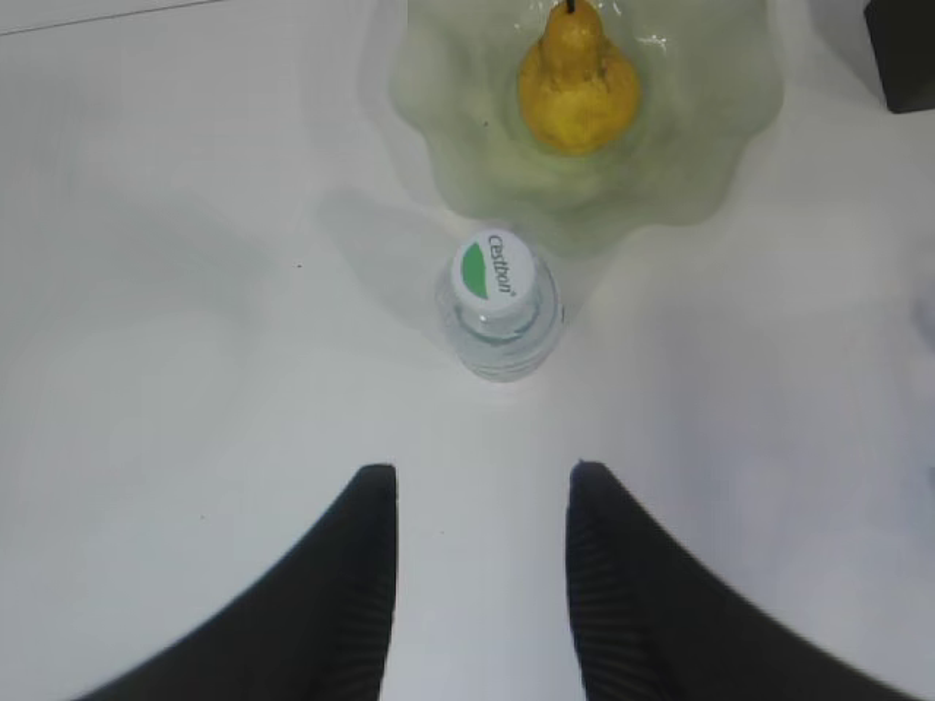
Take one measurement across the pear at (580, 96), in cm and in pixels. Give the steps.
Actual span: about 6.9 cm
Opposite edges: (541, 36), (609, 140)
Span in pixels = sqrt((609 - 541)^2 + (140 - 36)^2) = 124 px
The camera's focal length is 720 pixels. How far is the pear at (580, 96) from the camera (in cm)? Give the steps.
Depth = focal length * actual span / span in pixels = 720 * 6.9 / 124 = 40.1 cm
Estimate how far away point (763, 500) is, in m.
0.412
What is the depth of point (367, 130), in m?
0.465
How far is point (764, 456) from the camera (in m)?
0.416
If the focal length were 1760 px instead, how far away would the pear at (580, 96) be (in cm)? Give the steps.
Depth = focal length * actual span / span in pixels = 1760 * 6.9 / 124 = 97.9 cm
